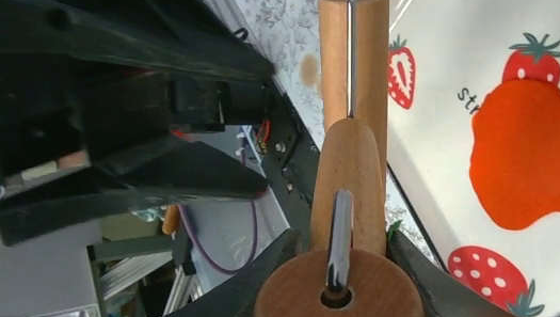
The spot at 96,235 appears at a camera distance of 235.8 centimeters.
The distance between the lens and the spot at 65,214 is 22.8 centimeters.
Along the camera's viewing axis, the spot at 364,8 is 18.6 centimeters out.
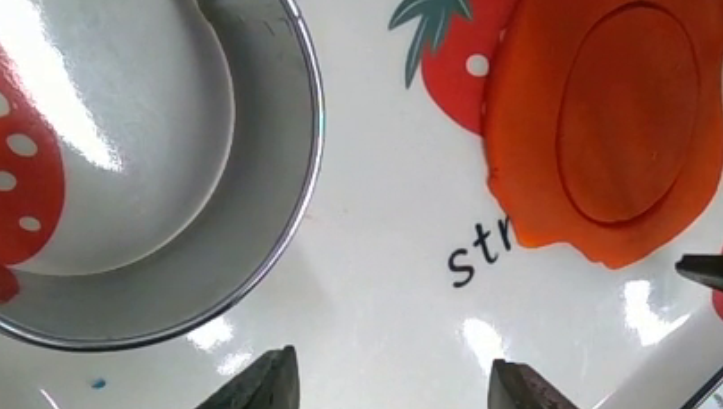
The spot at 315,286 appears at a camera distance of 18.7 centimeters.
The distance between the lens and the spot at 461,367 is 21.9 centimeters.
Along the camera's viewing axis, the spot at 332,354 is 19.3 centimeters out.
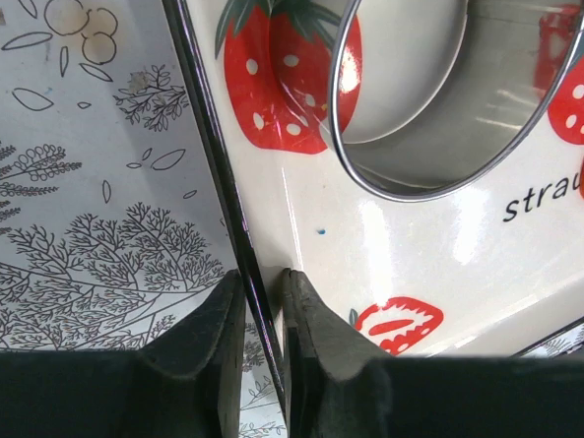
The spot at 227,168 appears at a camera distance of 12.3 centimeters.
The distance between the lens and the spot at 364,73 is 13.0 centimeters.
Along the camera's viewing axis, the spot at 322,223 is 15.3 centimeters out.
